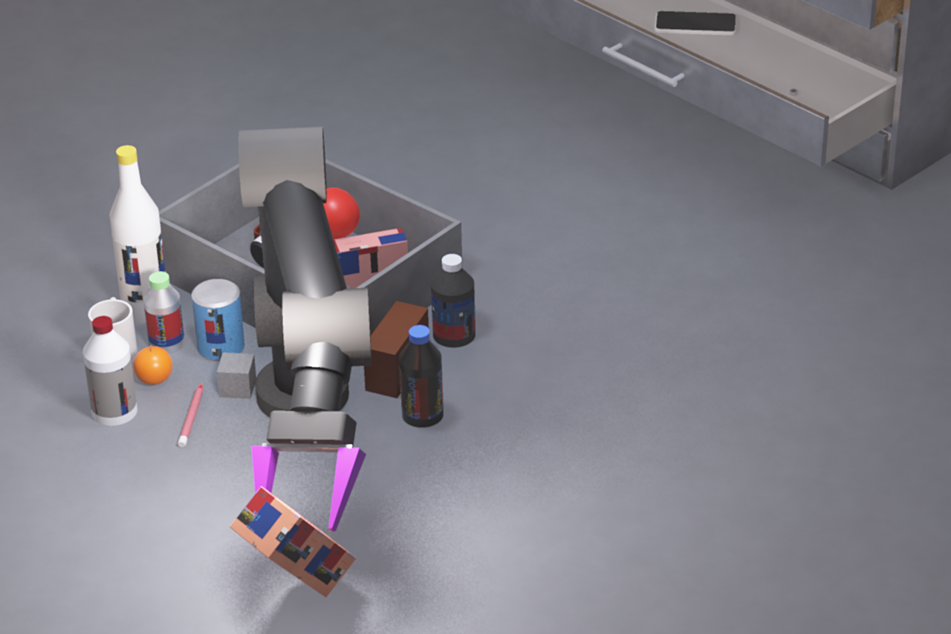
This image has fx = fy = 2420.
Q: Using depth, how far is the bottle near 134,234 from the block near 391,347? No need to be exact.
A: ~0.5 metres.
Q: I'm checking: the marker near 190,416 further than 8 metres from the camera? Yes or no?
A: No.
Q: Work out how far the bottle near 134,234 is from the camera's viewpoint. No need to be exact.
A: ~3.8 metres.
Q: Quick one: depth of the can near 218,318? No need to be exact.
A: ~3.7 metres.
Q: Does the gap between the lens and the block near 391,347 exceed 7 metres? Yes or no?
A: No.
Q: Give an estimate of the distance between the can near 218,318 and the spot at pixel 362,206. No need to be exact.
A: ~0.4 metres.
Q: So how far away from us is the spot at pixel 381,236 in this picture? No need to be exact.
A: ~3.9 metres.
